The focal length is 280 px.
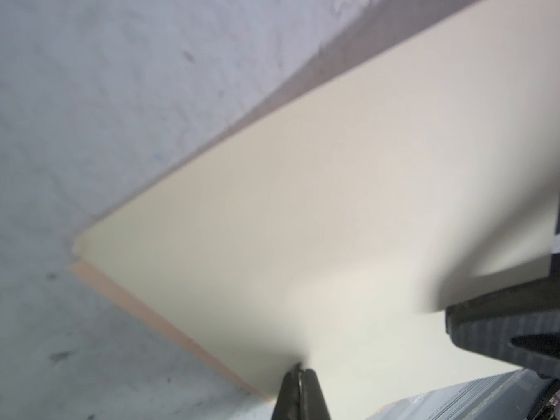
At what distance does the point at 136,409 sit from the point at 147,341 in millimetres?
22

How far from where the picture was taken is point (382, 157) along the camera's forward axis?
0.197 ft

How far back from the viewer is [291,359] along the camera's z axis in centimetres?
8.9

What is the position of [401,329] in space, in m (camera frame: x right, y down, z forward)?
(0.046, 0.043, 0.102)

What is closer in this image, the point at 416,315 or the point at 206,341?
the point at 206,341

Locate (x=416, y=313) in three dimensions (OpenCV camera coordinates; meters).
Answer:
(0.051, 0.036, 0.099)

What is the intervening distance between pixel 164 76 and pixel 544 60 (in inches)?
3.16

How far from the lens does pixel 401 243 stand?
0.075m

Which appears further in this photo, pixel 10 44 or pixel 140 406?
pixel 140 406

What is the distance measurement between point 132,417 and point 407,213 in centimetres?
8.6

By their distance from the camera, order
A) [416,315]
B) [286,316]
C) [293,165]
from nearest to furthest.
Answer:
[293,165], [286,316], [416,315]

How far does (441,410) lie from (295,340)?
0.693 feet

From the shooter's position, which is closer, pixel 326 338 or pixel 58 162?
pixel 58 162

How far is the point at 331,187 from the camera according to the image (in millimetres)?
60

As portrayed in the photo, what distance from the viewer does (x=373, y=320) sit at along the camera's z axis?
92mm

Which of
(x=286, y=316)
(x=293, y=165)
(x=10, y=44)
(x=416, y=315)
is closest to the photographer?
(x=10, y=44)

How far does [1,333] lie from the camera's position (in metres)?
0.046

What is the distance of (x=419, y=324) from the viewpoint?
0.104m

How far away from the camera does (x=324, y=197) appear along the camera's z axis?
0.060 m

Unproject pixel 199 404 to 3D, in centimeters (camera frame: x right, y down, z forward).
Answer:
(-2.4, 5.4, 7.9)

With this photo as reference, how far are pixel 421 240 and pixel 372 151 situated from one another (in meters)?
0.034

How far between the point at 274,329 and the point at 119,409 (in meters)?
0.042

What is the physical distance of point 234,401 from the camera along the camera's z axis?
0.087 meters
